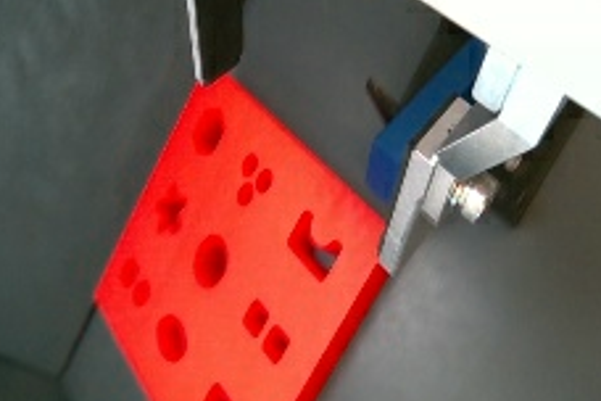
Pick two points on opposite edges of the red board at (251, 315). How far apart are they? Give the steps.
Physical size ≈ 24.2 cm
Opposite edges: (122, 238), (333, 364)
Size in the image = √((333 − 122)² + (364 − 238)²) = 246 px
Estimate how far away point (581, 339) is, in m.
0.284
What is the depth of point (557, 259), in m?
0.296
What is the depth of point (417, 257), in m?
0.342
